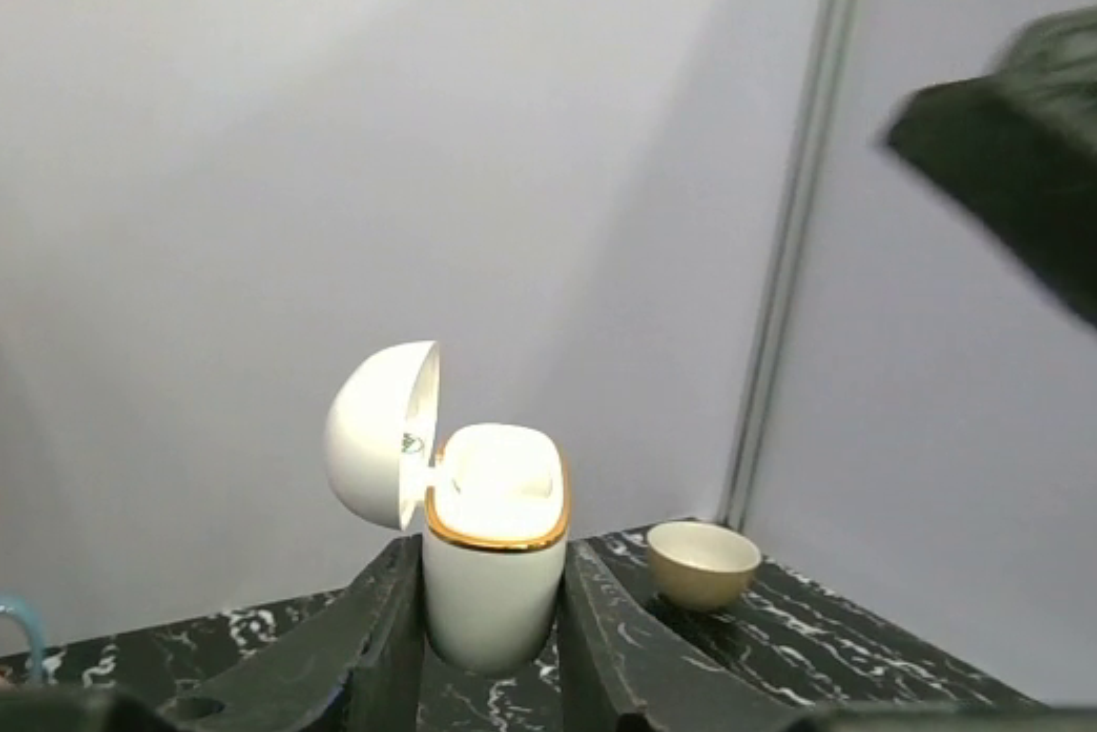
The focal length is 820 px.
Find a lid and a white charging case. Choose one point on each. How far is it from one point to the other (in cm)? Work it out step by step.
Lid: pixel (381, 417), depth ≈ 12.0 cm
White charging case: pixel (492, 491), depth ≈ 12.6 cm
Offset across the image ≈ 2.0 cm
Depth offset = 12.6 − 12.0 = 0.6 cm
Straight-line distance = √(offset across the image² + depth offset²) = √(2.0² + 0.6²) = 2.1 cm
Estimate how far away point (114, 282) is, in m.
0.61
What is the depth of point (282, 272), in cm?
67.6
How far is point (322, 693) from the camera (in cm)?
7.8
